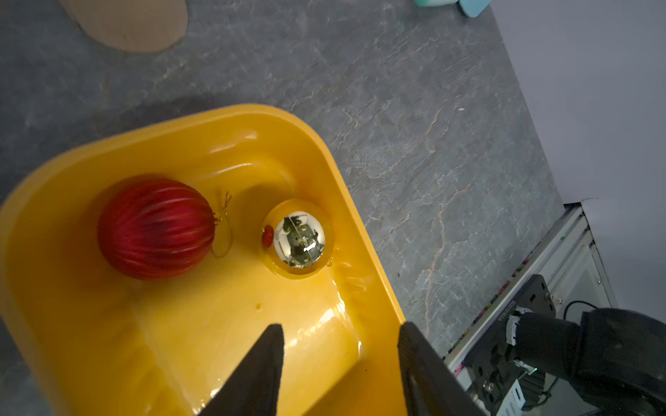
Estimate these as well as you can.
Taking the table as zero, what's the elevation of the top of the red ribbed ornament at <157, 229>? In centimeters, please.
4.9 cm
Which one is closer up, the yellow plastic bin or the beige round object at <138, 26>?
the yellow plastic bin
